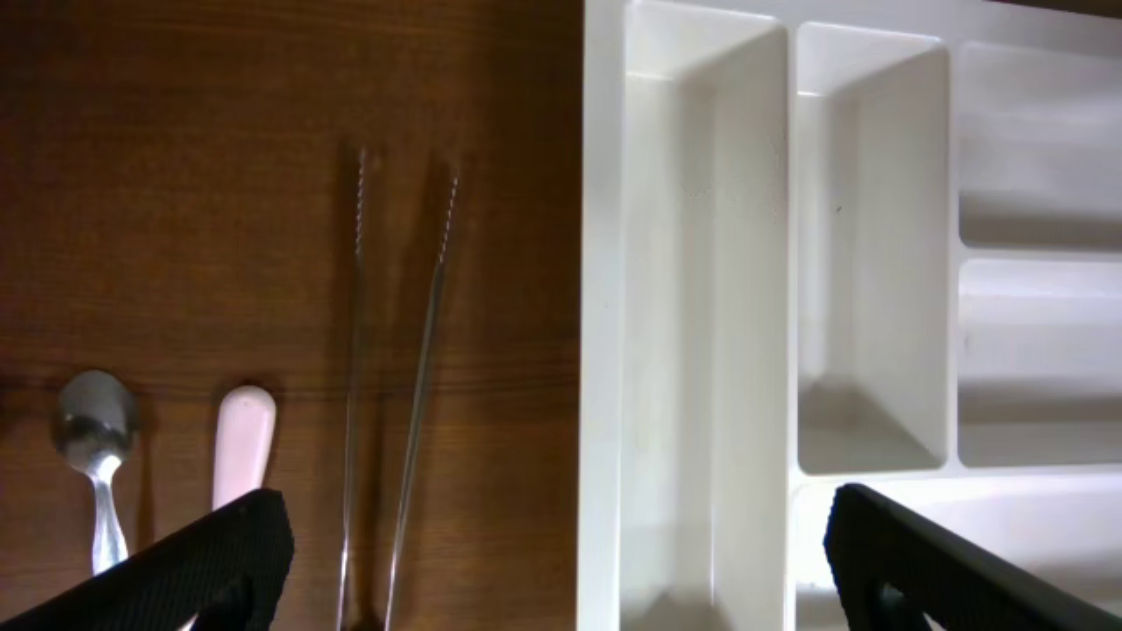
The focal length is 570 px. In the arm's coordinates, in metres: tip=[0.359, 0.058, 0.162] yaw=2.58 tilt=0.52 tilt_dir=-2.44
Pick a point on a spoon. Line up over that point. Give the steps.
Spoon: at (95, 421)
Spot straight below the gripper: (495, 404)
Offset right in the image ~ -0.163 m
Offset up in the image ~ -0.003 m
Image right, in the arm's axes = (cos(yaw), sin(yaw)) = (cos(2.58), sin(2.58)) = (-0.846, 0.533)
Image up, in the arm's axes = (-sin(yaw), cos(yaw)) = (-0.533, -0.846)
Move = offset right * image right + offset up * image up = -0.163 * (-0.846, 0.533) + (-0.003) * (-0.533, -0.846) = (0.139, -0.084) m
Target = tip + move = (0.359, 0.058) + (0.139, -0.084) = (0.498, -0.026) m
Distance to move = sqrt(0.139**2 + (-0.084)**2) = 0.162 m
Already lined up (within 0.02 m)? 0.162 >= 0.02, so no
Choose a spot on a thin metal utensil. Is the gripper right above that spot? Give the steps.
Thin metal utensil: at (439, 272)
Spot straight below the gripper: (495, 404)
Offset right in the image ~ -0.027 m
Offset up in the image ~ 0.061 m
Image right, in the arm's axes = (cos(yaw), sin(yaw)) = (cos(2.58), sin(2.58)) = (-0.846, 0.533)
Image up, in the arm's axes = (-sin(yaw), cos(yaw)) = (-0.533, -0.846)
Move = offset right * image right + offset up * image up = -0.027 * (-0.846, 0.533) + 0.061 * (-0.533, -0.846) = (-0.010, -0.066) m
Target = tip + move = (0.359, 0.058) + (-0.010, -0.066) = (0.349, -0.008) m
Distance to move = sqrt((-0.010)**2 + (-0.066)**2) = 0.067 m
Lined up (within 0.02 m)? 0.067 >= 0.02, so no
